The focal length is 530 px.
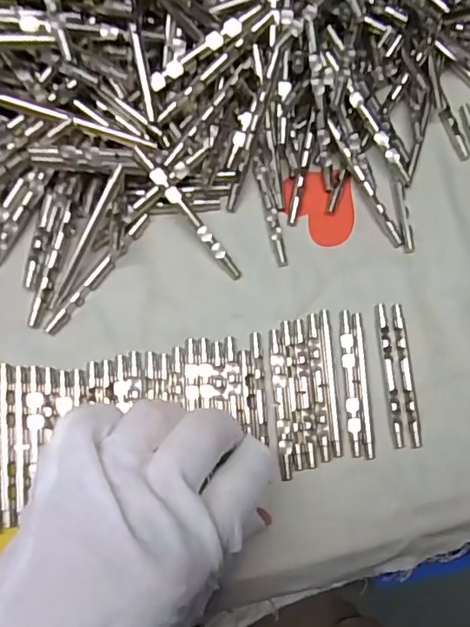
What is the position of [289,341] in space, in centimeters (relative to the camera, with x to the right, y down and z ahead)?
(2.6, 1.3, 24.8)

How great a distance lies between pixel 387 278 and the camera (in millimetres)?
259

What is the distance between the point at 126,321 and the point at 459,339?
15.9 cm

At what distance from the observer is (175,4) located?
24.8cm

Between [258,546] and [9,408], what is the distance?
0.406 feet

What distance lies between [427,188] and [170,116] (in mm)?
128

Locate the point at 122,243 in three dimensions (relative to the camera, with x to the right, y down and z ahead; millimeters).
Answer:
(-50, -30, 257)

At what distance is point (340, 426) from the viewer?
9.44 inches

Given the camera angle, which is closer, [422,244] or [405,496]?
[405,496]

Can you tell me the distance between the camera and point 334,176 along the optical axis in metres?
0.27

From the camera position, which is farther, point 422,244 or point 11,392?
point 422,244

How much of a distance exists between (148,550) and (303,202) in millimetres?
176

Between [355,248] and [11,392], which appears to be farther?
[355,248]

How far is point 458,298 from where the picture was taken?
25.7cm

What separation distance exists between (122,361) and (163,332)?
2.2 centimetres

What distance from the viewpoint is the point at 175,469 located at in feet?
0.57

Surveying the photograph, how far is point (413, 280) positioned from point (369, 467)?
0.09 meters

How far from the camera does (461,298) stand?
0.842 feet

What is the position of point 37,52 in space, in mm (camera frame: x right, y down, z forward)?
(-79, -104, 245)

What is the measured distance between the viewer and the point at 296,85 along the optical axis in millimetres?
255

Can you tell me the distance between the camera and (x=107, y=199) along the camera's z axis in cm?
24.6
